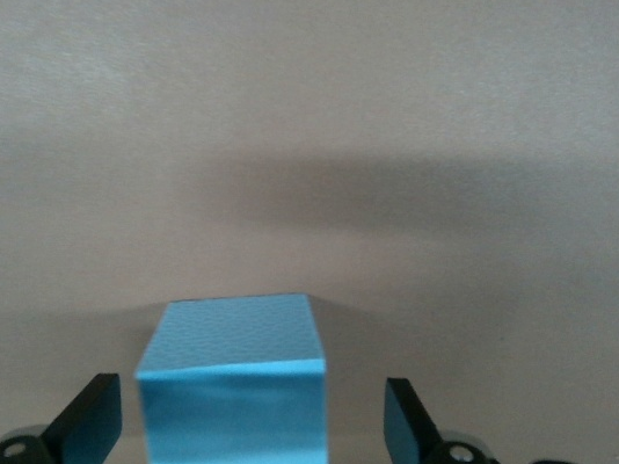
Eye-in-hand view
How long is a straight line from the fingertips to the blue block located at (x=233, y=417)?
Approximately 2.8 centimetres.

